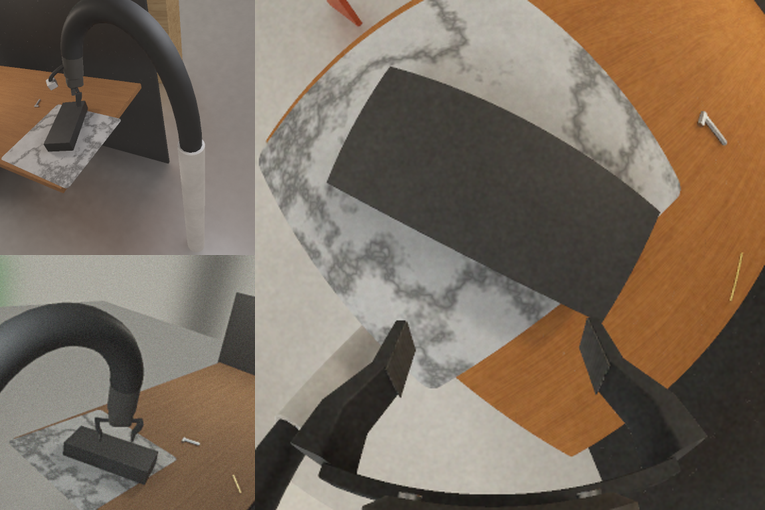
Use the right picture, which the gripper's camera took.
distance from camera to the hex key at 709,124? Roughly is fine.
210mm.
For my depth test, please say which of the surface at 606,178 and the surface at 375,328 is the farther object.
The surface at 375,328.
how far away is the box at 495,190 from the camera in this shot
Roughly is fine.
163mm.
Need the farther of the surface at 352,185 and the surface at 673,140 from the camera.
The surface at 673,140.
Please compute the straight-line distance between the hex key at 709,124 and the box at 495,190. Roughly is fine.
301mm.
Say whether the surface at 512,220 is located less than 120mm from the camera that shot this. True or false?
False.
